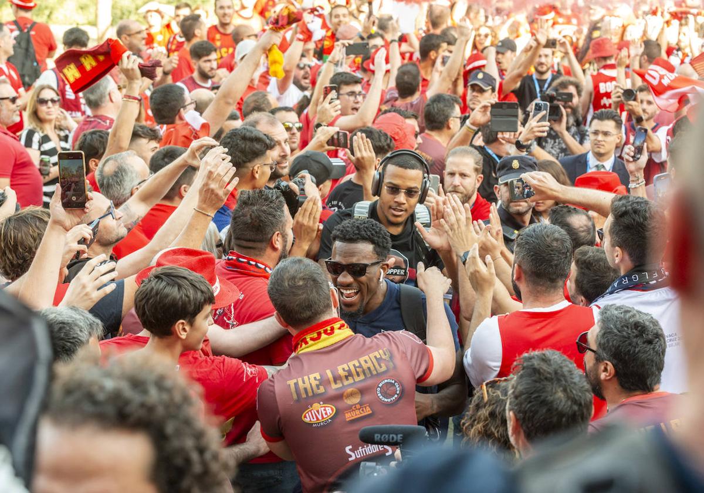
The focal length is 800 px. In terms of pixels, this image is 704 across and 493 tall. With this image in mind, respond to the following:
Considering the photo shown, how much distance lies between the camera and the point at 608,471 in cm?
68

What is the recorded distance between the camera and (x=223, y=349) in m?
3.73

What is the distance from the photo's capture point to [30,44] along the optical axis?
10914 millimetres

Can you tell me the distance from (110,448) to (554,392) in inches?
64.8

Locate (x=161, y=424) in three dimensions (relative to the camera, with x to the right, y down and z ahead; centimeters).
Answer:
(-28, 26, 117)

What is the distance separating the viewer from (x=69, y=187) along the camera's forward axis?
3963 millimetres

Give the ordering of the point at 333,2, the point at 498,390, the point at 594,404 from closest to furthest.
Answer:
the point at 498,390 < the point at 594,404 < the point at 333,2

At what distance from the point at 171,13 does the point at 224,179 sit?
13.2 metres

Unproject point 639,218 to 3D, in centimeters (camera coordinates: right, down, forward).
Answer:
(139, -14, 388)

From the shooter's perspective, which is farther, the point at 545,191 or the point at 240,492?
the point at 545,191

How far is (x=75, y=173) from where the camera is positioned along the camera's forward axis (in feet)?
13.4

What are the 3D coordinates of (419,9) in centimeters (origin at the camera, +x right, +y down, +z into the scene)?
(130, -458, 1558)

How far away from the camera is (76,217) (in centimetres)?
378

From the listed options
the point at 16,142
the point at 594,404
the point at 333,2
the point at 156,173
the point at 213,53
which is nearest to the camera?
the point at 594,404

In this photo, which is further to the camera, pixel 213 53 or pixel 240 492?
pixel 213 53

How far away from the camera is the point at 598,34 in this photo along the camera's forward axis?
14.3 meters

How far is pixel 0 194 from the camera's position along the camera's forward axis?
4.75 meters

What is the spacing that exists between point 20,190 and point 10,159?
0.85 feet

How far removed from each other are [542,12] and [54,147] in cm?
910

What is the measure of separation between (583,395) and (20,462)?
1911 millimetres

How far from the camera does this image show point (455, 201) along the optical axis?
4.54 meters

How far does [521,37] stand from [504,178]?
1148 centimetres
